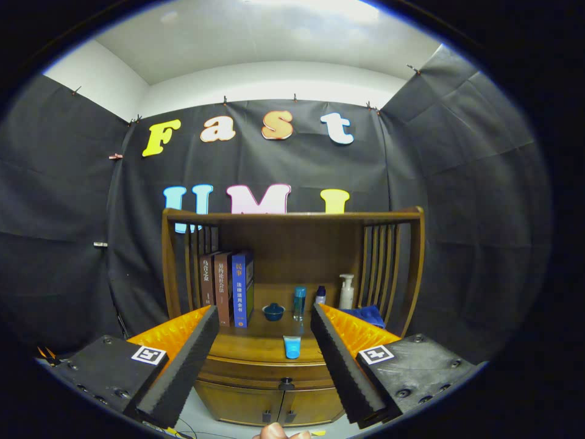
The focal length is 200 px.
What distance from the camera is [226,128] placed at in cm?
110.6

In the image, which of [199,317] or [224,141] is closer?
[199,317]

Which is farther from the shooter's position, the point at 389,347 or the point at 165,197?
the point at 165,197

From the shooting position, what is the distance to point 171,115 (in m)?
1.088

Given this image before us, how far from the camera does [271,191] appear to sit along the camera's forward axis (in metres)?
1.024

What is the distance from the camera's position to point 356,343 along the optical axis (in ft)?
0.268

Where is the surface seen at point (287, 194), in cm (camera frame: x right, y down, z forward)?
(-2.5, -14.7, 103.0)

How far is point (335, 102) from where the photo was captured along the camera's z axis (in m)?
1.261

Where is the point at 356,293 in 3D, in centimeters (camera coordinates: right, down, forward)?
(24.3, 30.6, 66.4)

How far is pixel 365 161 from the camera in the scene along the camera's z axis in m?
1.124

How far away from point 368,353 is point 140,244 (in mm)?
1234

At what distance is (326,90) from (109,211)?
193.9 centimetres

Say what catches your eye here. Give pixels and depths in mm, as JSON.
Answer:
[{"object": "countertop", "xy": [249, 344], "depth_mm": 410}, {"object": "blue cup", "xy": [292, 346], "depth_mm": 397}, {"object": "closed drawer", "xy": [261, 372], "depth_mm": 315}]

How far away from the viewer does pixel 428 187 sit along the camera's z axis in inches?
33.74

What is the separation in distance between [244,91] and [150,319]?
199.6 cm

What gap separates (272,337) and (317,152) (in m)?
1.067

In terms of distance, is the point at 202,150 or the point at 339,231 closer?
the point at 339,231

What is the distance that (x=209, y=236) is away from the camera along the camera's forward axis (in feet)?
1.929
